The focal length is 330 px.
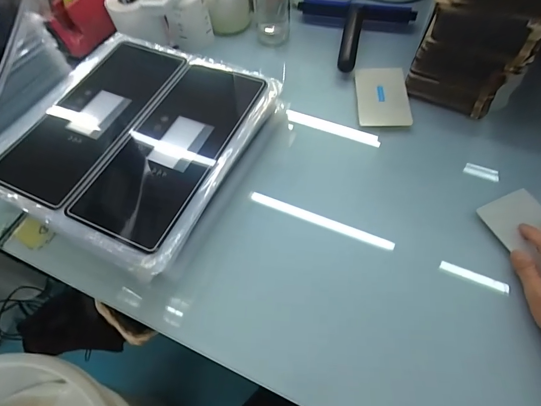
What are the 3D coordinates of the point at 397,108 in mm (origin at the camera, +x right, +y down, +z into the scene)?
(201, -149, 521)

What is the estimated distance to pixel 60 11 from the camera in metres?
0.61

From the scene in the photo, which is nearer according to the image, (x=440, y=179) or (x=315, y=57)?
(x=315, y=57)

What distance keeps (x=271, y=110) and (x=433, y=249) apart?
575 millimetres

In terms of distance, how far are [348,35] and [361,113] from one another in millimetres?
151

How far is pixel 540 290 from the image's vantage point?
352 millimetres

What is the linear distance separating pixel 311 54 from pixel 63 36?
1.492 feet

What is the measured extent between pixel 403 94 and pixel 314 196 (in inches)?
21.20

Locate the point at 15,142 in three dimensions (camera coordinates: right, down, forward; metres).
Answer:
(-0.342, -0.082, 0.444)

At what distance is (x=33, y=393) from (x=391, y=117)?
934mm

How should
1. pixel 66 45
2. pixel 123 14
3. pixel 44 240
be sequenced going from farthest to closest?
1. pixel 66 45
2. pixel 123 14
3. pixel 44 240

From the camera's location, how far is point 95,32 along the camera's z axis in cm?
61.8

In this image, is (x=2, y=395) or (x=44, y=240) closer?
(x=44, y=240)

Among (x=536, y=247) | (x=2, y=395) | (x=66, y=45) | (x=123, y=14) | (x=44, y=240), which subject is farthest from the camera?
(x=2, y=395)

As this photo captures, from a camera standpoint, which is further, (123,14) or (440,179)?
(440,179)

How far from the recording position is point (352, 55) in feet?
1.84

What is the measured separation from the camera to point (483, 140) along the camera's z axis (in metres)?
0.69

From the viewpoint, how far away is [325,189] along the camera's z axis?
101.2cm

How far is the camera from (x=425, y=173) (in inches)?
33.51

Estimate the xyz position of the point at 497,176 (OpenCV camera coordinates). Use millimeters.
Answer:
(455, -52, 662)

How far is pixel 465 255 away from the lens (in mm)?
740

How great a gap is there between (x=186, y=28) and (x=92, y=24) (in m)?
0.18

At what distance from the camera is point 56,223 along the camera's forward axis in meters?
0.38
